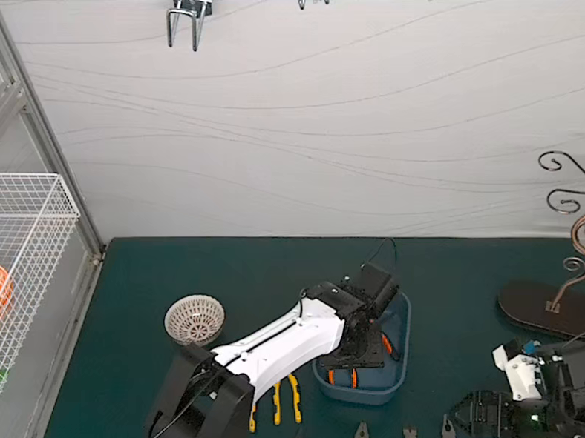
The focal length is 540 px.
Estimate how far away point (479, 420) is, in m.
0.74
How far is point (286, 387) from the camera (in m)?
1.00
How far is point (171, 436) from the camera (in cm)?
55.4
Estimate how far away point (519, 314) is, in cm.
109.8
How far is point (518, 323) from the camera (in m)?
1.09
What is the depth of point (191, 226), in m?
1.25
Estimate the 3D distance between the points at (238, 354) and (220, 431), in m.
0.08
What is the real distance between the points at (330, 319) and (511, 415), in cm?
29.0
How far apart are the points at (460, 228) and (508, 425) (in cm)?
60.5
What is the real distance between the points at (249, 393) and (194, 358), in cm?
7.5
